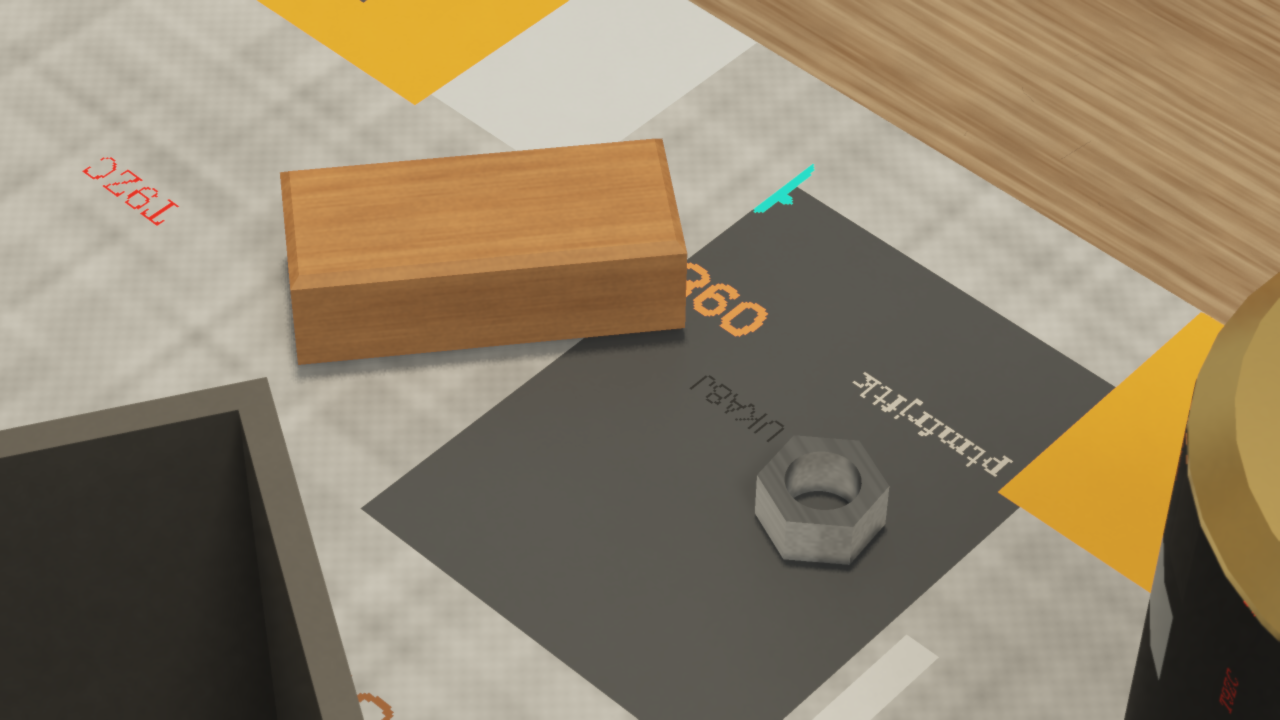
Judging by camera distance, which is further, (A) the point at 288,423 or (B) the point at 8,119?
(B) the point at 8,119

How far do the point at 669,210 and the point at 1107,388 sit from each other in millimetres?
70

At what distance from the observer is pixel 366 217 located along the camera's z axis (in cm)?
44.8

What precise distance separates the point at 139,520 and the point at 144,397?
0.315 feet

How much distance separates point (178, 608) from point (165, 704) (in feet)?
0.060

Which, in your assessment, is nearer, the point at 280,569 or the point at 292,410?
the point at 280,569

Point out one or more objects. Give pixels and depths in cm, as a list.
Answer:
- block (483,250): 44.3 cm

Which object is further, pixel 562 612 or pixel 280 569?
pixel 562 612

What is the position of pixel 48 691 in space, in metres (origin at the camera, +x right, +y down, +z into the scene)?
(-0.072, 0.040, 0.371)

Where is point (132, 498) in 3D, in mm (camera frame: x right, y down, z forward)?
(-58, 16, 351)

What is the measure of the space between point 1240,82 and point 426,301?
1527 millimetres

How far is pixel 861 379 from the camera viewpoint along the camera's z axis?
452mm

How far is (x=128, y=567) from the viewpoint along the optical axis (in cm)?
35.9

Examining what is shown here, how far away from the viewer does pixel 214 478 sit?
35.3cm

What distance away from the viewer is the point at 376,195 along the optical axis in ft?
1.480

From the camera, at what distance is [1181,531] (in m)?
0.304

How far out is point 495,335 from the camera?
17.81 inches

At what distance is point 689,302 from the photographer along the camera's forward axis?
46.3 cm
